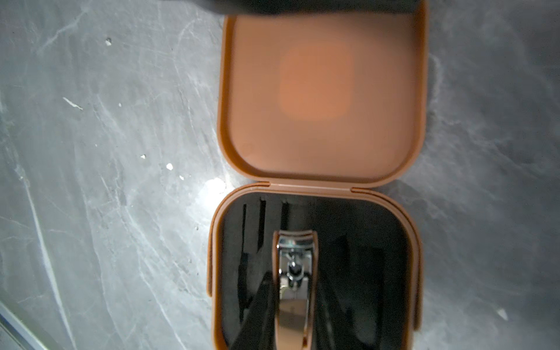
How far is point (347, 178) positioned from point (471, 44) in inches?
3.45

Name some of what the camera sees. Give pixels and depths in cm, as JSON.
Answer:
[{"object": "nail clipper", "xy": [295, 288], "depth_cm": 7.3}, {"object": "marble tabletop", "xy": [91, 181], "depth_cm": 14.5}]

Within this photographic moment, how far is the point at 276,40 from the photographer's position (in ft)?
0.362

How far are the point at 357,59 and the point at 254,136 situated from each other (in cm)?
6.8

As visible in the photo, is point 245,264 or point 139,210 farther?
point 139,210

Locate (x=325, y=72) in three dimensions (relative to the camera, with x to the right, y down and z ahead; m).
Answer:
(0.022, -0.050, 0.106)

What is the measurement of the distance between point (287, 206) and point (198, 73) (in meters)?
0.096

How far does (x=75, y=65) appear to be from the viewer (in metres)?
0.140

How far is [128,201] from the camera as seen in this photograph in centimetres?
14.1

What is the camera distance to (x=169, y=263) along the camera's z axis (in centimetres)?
13.9

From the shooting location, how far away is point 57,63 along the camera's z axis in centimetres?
14.3

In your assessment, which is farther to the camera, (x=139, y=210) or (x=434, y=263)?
(x=139, y=210)

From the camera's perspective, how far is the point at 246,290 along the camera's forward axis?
0.371 ft

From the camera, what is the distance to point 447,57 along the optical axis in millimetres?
101

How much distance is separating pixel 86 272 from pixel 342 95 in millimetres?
221

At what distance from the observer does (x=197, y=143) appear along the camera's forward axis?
5.06 inches

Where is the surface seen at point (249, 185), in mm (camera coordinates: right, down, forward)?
(-20, 7, 113)
